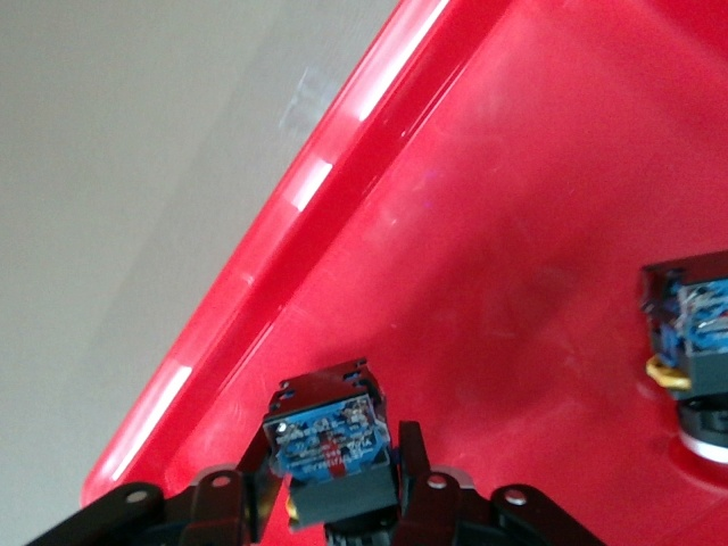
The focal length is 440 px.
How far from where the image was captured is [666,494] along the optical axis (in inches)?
7.25

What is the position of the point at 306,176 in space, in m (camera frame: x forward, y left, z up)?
(0.145, 0.020, 0.033)

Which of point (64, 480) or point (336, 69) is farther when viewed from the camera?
point (64, 480)

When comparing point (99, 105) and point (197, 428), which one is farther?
point (197, 428)

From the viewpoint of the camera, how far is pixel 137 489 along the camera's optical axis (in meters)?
0.108

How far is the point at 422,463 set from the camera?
12.9 centimetres

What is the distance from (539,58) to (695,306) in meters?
0.095

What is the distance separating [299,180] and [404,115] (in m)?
0.042

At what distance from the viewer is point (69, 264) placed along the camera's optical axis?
0.647ft

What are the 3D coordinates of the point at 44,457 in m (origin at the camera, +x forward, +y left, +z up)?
(0.231, 0.170, -0.095)

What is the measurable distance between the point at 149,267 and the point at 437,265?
124 mm

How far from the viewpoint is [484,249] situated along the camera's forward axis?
0.167 m

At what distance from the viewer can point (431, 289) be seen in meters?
0.174

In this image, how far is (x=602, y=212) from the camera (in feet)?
0.518

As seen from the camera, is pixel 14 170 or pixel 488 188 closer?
pixel 488 188

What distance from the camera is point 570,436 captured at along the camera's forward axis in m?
0.183

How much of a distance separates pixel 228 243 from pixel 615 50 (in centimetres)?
15.8
